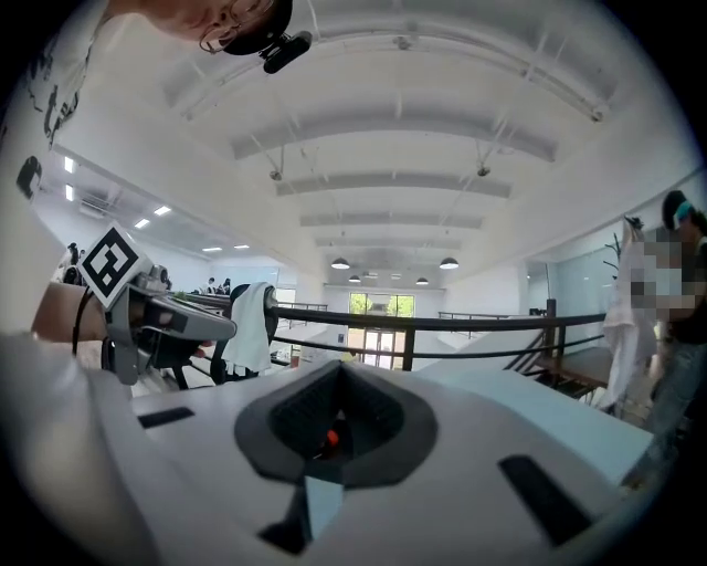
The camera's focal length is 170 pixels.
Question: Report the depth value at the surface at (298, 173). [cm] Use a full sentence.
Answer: From the viewpoint of this photo, the surface at (298, 173) is 312.6 centimetres away.

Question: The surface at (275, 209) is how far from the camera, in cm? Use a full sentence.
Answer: Looking through the camera, the surface at (275, 209) is about 403.7 centimetres away.

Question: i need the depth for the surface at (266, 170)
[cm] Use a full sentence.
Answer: The surface at (266, 170) appears at a camera distance of 286.8 centimetres.

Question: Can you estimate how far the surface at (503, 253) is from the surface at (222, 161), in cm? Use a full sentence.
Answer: The distance from the surface at (222, 161) to the surface at (503, 253) is 672.5 centimetres.

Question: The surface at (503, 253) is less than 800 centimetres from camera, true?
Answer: yes

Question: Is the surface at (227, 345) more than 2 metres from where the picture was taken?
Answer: no

